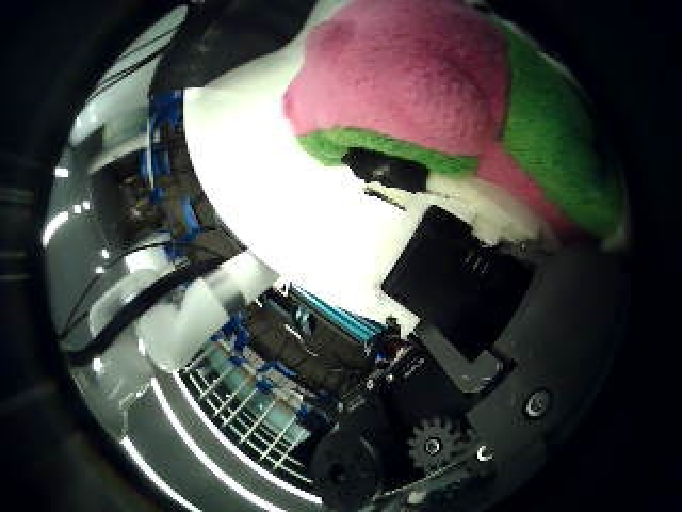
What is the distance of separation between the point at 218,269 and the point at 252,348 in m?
5.577

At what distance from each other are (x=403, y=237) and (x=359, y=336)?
30.4 centimetres

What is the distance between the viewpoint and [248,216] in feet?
0.829

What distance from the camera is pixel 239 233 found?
0.963ft

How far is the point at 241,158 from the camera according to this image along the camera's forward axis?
201mm

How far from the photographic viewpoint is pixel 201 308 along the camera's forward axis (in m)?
0.197

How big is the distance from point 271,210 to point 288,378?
493.5cm

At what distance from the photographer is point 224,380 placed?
3324 mm

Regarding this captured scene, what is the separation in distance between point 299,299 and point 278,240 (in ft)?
0.735

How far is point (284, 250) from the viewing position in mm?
243

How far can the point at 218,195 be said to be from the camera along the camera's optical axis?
277 millimetres

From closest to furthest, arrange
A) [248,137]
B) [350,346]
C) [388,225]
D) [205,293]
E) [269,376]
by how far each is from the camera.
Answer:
1. [388,225]
2. [248,137]
3. [205,293]
4. [350,346]
5. [269,376]

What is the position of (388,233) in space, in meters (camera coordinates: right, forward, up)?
(0.049, 0.152, 0.018)

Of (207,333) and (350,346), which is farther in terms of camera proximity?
(350,346)

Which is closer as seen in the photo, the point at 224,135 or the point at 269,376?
the point at 224,135

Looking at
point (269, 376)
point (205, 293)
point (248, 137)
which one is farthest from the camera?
point (269, 376)

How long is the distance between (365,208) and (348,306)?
14.4 cm

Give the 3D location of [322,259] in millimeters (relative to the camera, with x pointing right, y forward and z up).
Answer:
(-20, 210, -9)

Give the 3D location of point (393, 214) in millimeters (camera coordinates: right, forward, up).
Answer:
(50, 142, 35)

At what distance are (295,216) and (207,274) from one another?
7.89 inches

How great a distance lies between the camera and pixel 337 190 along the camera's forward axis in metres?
0.157

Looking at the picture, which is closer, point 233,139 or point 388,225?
point 388,225

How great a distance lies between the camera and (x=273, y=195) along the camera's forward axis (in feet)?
0.663
